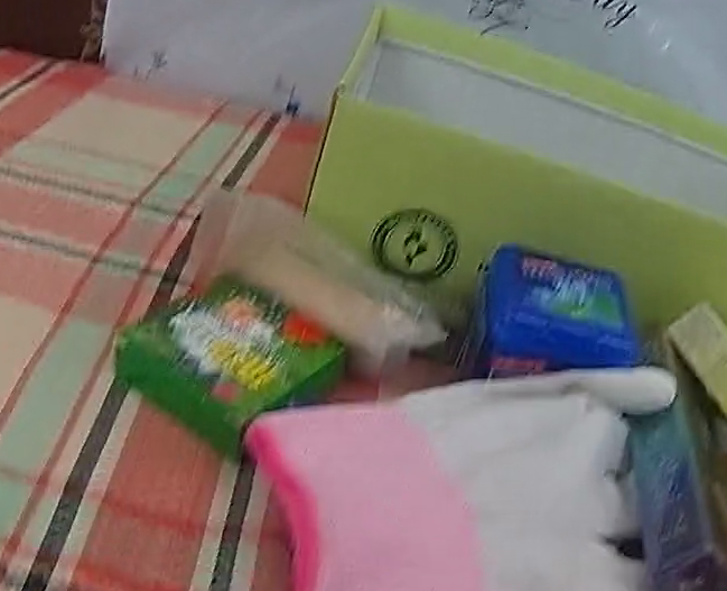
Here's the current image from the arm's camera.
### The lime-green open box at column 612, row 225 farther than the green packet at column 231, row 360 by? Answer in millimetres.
44 mm

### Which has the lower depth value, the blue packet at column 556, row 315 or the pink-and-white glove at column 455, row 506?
the pink-and-white glove

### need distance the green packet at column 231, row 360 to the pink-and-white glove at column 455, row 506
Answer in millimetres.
90 mm

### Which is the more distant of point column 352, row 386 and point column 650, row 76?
point column 650, row 76

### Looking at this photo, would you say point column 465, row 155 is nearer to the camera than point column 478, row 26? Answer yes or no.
yes

